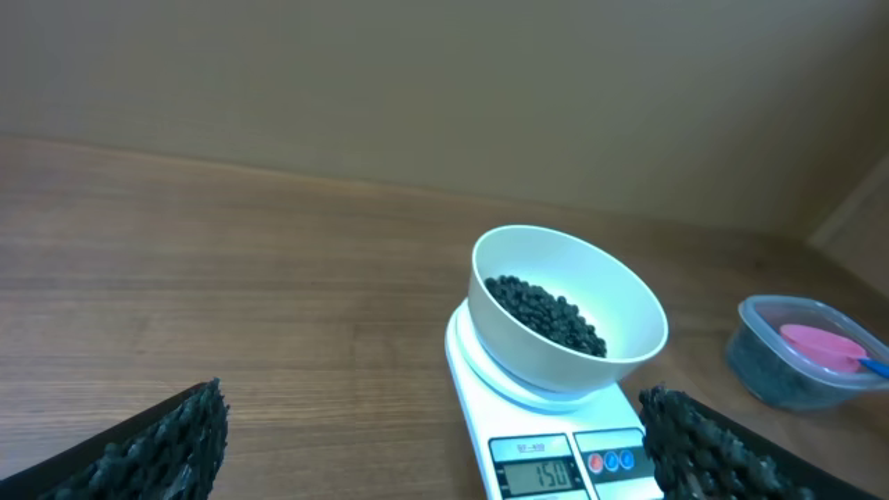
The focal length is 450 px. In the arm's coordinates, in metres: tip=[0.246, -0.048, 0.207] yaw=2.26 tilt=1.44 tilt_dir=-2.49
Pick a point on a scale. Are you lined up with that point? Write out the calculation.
Scale: pixel (557, 442)
Spot straight below the gripper: below the picture
Offset right in the picture ≈ 0.139 m
Offset up in the picture ≈ 0.139 m
Picture right, in the arm's axes = (cos(yaw), sin(yaw)) = (cos(2.26), sin(2.26)) = (-0.636, 0.772)
Picture up, in the arm's axes = (-sin(yaw), cos(yaw)) = (-0.772, -0.636)
Move = offset right * picture right + offset up * picture up = 0.139 * (-0.636, 0.772) + 0.139 * (-0.772, -0.636) = (-0.196, 0.019) m
Target = tip + move = (0.246, -0.048) + (-0.196, 0.019) = (0.050, -0.029) m
Distance to move = sqrt((-0.196)^2 + 0.019^2) = 0.197 m
Lined up (within 0.02 m)? 0.197 >= 0.02, so no
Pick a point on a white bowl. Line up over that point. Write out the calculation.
White bowl: pixel (529, 252)
Spot straight below the gripper: below the picture
Offset right in the picture ≈ 0.121 m
Offset up in the picture ≈ 0.304 m
Picture right, in the arm's axes = (cos(yaw), sin(yaw)) = (cos(2.26), sin(2.26)) = (-0.636, 0.772)
Picture up, in the arm's axes = (-sin(yaw), cos(yaw)) = (-0.772, -0.636)
Move = offset right * picture right + offset up * picture up = 0.121 * (-0.636, 0.772) + 0.304 * (-0.772, -0.636) = (-0.312, -0.100) m
Target = tip + move = (0.246, -0.048) + (-0.312, -0.100) = (-0.066, -0.148) m
Distance to move = sqrt((-0.312)^2 + (-0.100)^2) = 0.328 m
Already lined up (within 0.02 m)? 0.328 >= 0.02, so no
